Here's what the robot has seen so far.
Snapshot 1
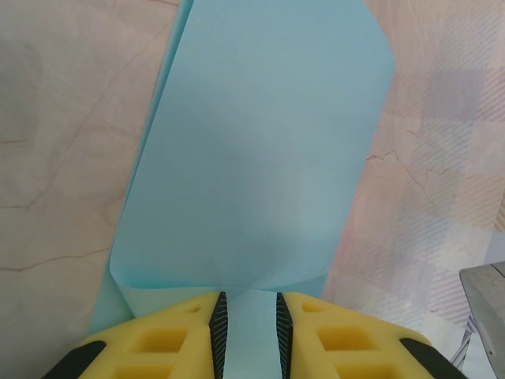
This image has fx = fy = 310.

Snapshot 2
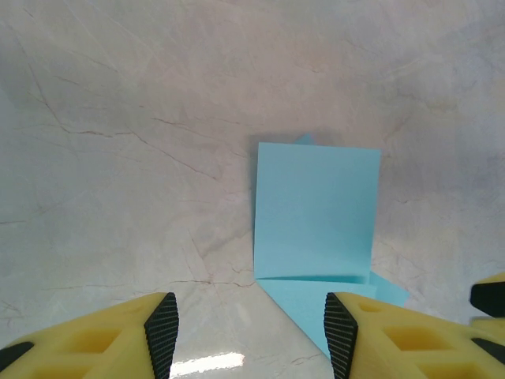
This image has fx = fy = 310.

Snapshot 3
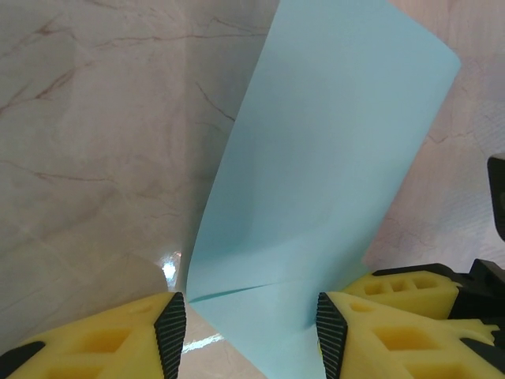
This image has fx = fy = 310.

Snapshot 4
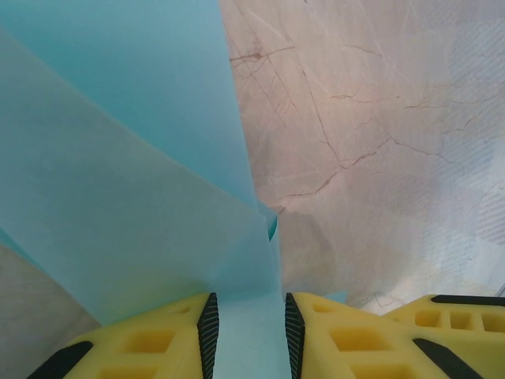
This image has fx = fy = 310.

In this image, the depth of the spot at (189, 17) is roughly 7 centimeters.
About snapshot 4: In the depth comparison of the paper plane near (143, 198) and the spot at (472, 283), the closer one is the paper plane near (143, 198).
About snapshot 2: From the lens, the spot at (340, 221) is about 23 centimeters away.
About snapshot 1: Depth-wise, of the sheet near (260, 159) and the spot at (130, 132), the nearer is the spot at (130, 132).
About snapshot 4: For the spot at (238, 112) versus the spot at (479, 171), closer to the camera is the spot at (238, 112).
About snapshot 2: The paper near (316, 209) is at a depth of 23 centimeters.
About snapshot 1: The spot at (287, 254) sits 11 centimeters from the camera.
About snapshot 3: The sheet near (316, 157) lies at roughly 12 centimeters from the camera.
